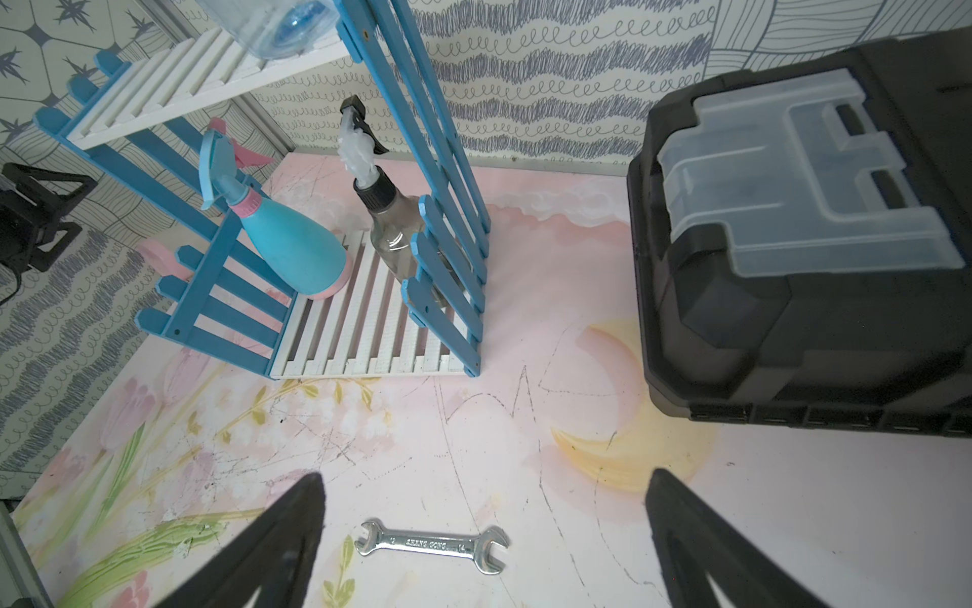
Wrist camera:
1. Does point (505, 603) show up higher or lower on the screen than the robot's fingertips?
lower
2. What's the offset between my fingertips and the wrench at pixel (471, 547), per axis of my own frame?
left 1.1 centimeters, down 23.4 centimeters and forward 11.6 centimeters
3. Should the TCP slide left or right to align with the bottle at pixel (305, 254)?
left
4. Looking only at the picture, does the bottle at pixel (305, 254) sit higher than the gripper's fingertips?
yes
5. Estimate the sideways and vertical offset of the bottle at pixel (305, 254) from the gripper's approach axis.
left 22.0 centimeters and down 5.6 centimeters
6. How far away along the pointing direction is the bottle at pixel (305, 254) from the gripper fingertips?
33.3 centimeters
